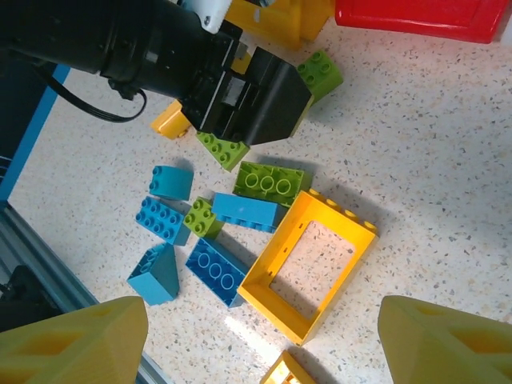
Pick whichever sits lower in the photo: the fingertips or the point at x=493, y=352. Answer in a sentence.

The point at x=493, y=352 is lower in the photo.

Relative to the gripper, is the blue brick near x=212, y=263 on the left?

Yes.

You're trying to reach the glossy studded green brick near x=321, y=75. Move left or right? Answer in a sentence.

The lateral correction needed for the glossy studded green brick near x=321, y=75 is to the right.

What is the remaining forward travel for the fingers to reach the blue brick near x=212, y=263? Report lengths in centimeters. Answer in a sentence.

Only counting the approach direction, the blue brick near x=212, y=263 is forward of the fingertip plane by 16 cm.

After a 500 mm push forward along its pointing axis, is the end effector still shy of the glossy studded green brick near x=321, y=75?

No.

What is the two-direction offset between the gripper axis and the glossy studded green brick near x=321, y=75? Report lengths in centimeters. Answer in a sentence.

The in-plane displacement from the gripper axis to the glossy studded green brick near x=321, y=75 amounts to 5 cm right and 5 cm up.

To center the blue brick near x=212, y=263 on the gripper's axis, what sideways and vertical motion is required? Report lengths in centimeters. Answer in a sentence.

Aligning the claw with the blue brick near x=212, y=263 in gripper coordinates takes 4 cm left and 11 cm down.

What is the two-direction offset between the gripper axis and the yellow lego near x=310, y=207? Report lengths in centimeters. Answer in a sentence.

In the gripper's own frame, pointing the fingers straight at the yellow lego near x=310, y=207 calls for a shift of 4 cm right and 5 cm down.

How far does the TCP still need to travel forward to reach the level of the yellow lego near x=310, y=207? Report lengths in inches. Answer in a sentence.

Along where the gripper points, the separation between its tips and the yellow lego near x=310, y=207 is 6 in.

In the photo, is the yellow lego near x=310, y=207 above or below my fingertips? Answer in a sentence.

The yellow lego near x=310, y=207 appears above the fingertips in the photo.

